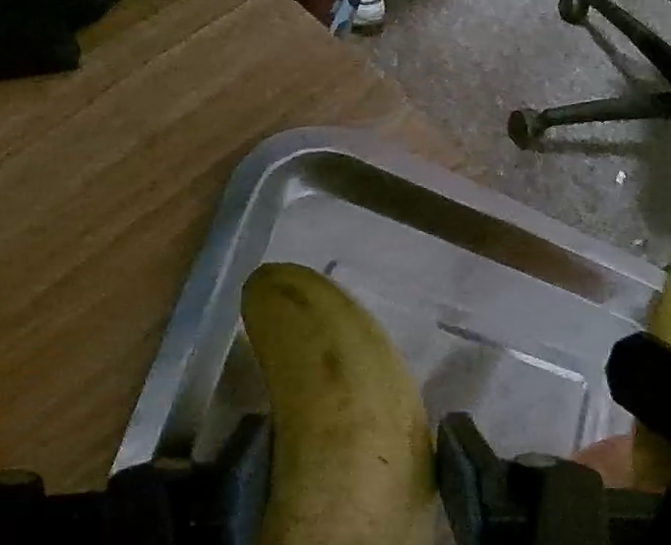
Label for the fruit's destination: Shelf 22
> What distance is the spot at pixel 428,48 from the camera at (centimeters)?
128.0 cm
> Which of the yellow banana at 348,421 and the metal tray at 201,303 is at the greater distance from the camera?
the metal tray
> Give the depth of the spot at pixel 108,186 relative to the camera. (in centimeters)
25.0 cm
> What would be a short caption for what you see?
Banana held over a metal tray
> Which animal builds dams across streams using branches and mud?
Beavers build dams across streams with branches and mud.
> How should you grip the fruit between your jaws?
Gently, to avoid bruising it
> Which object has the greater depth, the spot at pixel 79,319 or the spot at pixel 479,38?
the spot at pixel 479,38
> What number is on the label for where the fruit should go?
22
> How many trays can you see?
One
